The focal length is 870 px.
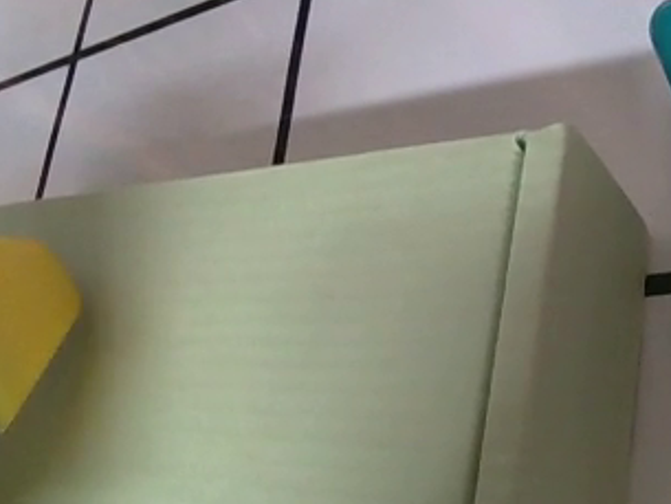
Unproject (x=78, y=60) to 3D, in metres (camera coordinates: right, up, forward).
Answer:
(-0.082, 0.061, 0.294)

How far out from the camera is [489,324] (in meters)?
0.11

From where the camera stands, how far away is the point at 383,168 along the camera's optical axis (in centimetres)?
13.3

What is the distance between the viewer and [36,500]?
154 millimetres

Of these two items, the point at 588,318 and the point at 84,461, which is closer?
the point at 588,318

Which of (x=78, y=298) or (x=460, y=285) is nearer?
(x=460, y=285)

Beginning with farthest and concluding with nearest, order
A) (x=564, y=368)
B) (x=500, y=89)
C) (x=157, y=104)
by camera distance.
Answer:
(x=157, y=104), (x=500, y=89), (x=564, y=368)

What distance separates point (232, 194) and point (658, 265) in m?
0.07

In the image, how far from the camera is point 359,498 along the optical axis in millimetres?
114

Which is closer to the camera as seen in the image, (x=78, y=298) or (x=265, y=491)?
(x=265, y=491)

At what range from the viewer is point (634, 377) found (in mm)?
136

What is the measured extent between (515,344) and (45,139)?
0.22 meters

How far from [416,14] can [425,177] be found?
0.286 ft

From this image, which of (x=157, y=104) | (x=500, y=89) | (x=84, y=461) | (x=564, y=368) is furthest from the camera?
(x=157, y=104)

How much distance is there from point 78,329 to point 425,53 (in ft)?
0.31

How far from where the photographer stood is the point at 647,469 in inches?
5.18

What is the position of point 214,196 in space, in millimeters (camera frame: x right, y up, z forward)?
(-20, 9, 154)

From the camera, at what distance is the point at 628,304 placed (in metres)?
0.14

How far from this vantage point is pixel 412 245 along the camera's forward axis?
125mm

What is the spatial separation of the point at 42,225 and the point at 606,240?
0.12m

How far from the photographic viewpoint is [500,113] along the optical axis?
177 mm

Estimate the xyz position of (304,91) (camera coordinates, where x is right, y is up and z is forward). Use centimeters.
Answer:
(-0.7, 3.9, 21.8)

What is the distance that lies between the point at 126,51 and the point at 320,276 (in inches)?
6.65
